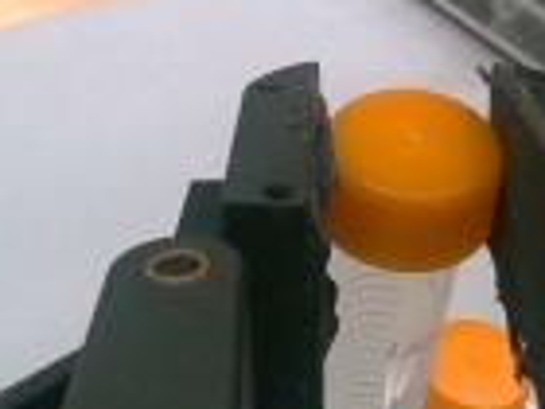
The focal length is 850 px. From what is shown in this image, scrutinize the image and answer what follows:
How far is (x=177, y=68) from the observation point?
0.423 metres

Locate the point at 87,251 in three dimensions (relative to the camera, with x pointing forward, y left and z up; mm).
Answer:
(333, 71, -17)

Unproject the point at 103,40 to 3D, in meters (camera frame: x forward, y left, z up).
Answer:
(0.438, 0.087, 0.085)

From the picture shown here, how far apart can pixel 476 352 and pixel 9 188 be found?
0.816 feet

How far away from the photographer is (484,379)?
15.1cm

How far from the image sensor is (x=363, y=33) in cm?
45.7

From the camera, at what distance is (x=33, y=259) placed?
32.8cm

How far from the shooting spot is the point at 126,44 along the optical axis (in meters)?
0.435

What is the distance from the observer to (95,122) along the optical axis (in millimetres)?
389

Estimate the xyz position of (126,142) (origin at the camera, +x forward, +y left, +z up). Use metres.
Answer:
(0.381, 0.065, 0.028)

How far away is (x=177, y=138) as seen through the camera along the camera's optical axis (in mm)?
385

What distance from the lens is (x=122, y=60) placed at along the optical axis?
425mm

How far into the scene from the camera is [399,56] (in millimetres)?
443
